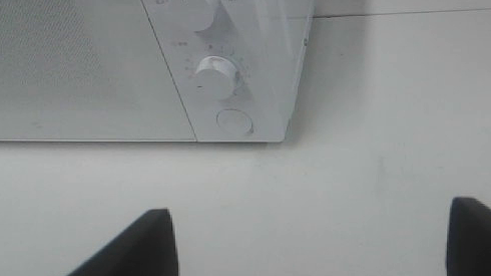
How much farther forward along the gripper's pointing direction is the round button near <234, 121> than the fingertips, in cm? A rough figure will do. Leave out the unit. 35
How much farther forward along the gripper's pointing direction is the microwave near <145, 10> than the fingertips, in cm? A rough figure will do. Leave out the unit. 32
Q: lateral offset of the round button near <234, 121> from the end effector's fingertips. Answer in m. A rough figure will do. 0.06 left
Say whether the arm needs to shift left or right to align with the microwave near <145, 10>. left
